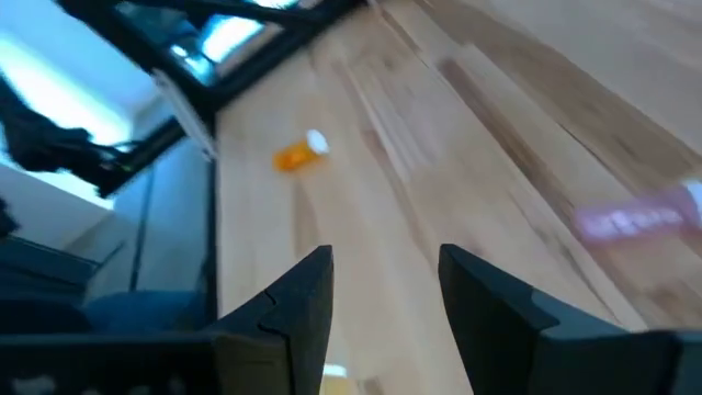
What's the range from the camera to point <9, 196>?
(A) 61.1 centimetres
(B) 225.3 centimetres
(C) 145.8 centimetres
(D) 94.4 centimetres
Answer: B
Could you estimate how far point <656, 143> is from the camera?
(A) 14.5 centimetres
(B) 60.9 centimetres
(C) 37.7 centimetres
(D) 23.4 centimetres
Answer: D
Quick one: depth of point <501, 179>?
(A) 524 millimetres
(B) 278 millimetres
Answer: B
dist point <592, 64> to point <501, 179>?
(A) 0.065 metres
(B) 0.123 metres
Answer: B
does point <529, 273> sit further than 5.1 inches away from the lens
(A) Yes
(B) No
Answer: A
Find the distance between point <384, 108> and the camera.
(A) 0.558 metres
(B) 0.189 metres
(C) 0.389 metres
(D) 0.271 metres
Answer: C
